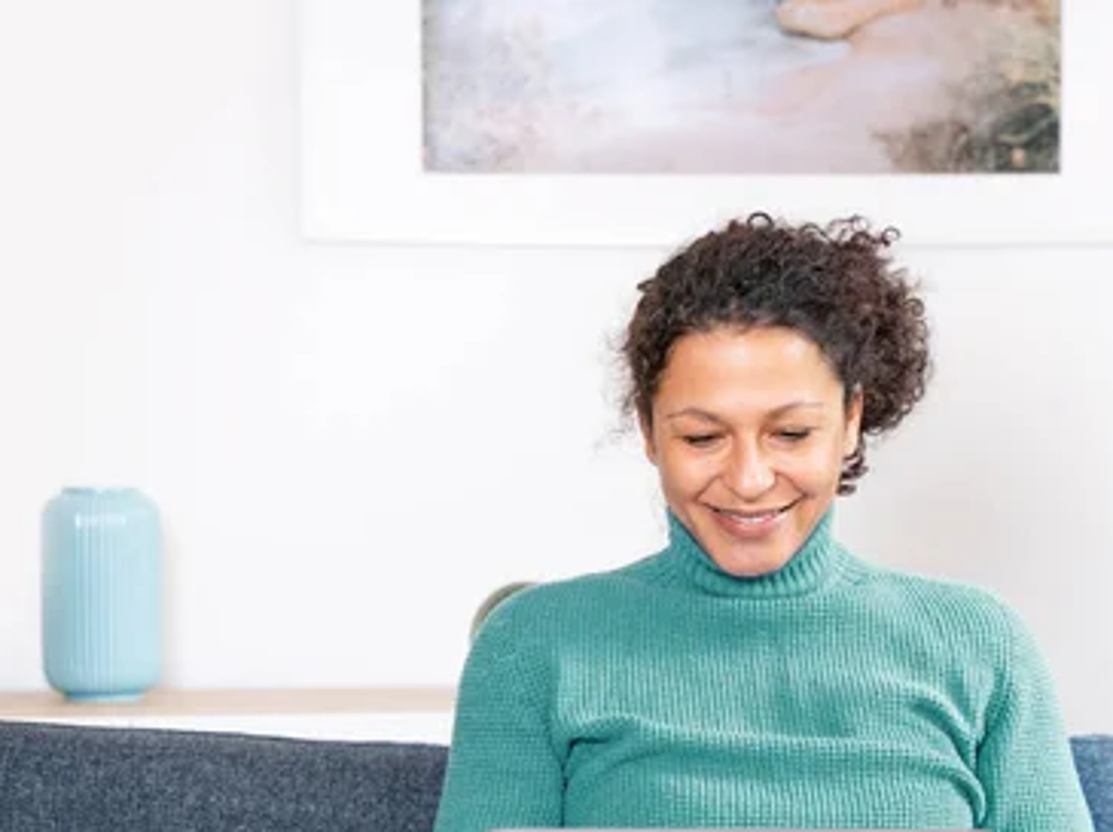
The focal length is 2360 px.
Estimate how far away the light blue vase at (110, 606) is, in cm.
310.9
